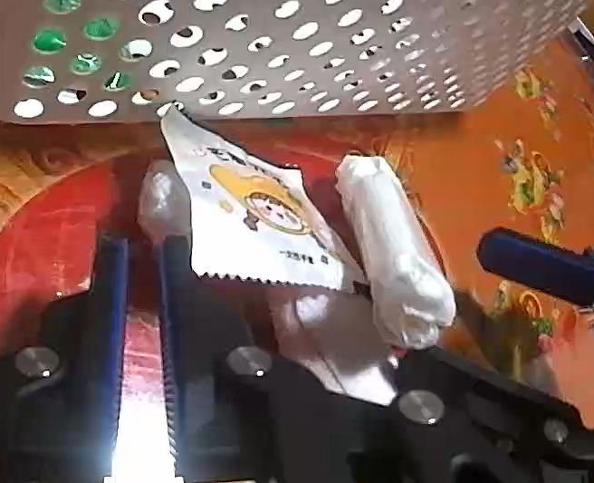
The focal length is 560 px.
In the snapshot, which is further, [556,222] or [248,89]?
[556,222]

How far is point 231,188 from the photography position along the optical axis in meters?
0.157

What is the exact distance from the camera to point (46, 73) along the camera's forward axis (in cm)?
13.0

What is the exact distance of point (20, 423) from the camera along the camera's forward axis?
2.70 inches

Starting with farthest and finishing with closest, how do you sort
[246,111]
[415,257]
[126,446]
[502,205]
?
[502,205] → [246,111] → [415,257] → [126,446]

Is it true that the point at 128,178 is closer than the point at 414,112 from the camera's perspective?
Yes

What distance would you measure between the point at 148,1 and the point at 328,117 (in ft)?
0.443

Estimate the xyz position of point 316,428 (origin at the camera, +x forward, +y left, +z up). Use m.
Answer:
(0.076, -0.004, -0.026)

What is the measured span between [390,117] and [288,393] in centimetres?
21.1

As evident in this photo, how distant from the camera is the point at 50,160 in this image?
163 millimetres

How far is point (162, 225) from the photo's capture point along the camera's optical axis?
0.474 feet

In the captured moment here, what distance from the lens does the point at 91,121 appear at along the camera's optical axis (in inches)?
6.36

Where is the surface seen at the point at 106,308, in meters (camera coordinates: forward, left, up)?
(0.096, 0.033, -0.013)

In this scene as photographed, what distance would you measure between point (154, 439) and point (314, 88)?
126 millimetres

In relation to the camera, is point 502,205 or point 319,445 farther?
point 502,205

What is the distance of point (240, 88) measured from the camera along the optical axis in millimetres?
173

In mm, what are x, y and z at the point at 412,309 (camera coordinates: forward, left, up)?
(163, -35, -21)

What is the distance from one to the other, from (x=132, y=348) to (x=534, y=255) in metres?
0.149

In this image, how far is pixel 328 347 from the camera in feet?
0.541

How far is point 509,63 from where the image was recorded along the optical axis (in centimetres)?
24.9

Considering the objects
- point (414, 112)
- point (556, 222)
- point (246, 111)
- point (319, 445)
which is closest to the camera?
point (319, 445)
